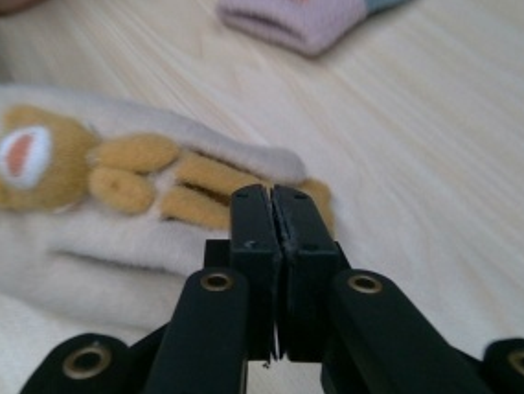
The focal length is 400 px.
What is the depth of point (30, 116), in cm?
15.3
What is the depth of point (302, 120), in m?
0.21
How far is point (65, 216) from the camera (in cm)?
15.6
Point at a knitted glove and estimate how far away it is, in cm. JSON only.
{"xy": [17, 164], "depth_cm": 14.3}
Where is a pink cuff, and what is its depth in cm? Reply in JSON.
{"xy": [289, 6], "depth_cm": 22.8}
